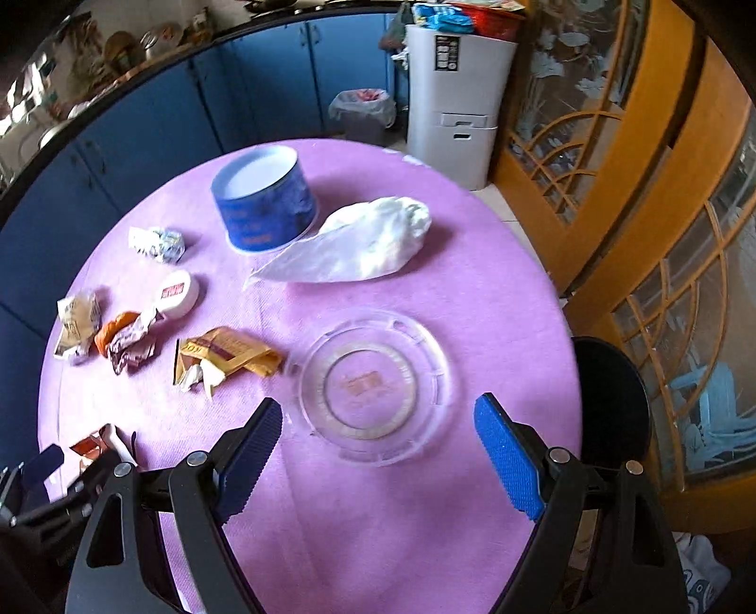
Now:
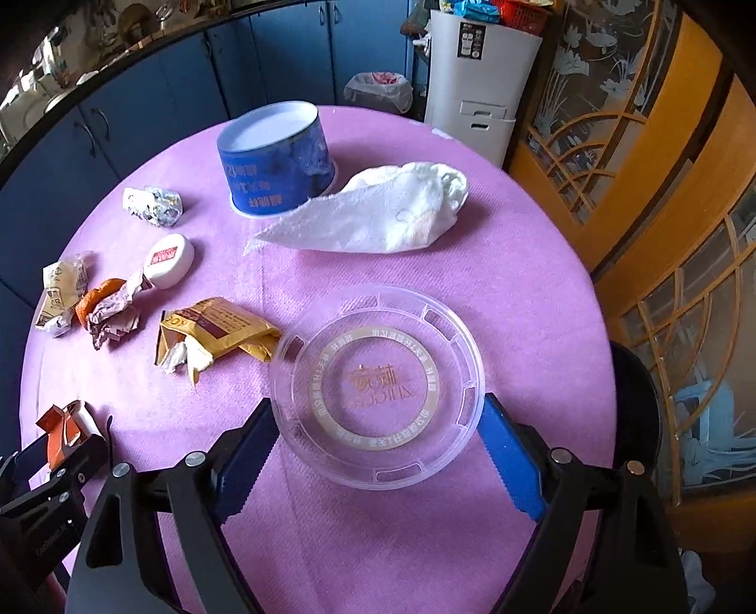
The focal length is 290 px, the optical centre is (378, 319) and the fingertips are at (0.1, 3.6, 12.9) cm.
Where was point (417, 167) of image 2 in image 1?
[383, 203]
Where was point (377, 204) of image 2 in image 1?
[351, 240]
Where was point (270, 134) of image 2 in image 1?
[257, 181]
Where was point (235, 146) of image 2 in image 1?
[227, 192]
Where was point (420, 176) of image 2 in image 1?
[386, 211]
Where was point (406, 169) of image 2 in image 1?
[374, 205]
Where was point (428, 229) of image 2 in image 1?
[395, 256]
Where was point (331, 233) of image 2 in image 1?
[314, 267]
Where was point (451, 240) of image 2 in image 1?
[419, 263]
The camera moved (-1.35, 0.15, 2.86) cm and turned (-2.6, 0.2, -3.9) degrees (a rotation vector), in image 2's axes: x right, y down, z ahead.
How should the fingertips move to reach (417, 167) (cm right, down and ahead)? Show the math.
In image 1: (383, 203)
Lens distortion: too large to triangulate
Depth ≈ 14.0 cm
Right of the camera ≈ 2.1 cm
Down from the camera ≈ -8.2 cm
Offset = (right, down, depth) − fingertips = (2.1, -8.2, 14.0) − (0.1, 3.6, 12.9) = (2.0, -11.8, 1.1) cm
Between the fingers? no
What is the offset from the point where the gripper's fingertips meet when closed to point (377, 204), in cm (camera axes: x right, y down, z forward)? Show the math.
In image 1: (351, 240)
Lens distortion: too large to triangulate
Depth ≈ 13.7 cm
Right of the camera ≈ -0.1 cm
Down from the camera ≈ -5.7 cm
Offset = (right, down, depth) − fingertips = (-0.1, -5.7, 13.7) − (0.1, 3.6, 12.9) = (-0.2, -9.3, 0.8) cm
Between the fingers? no
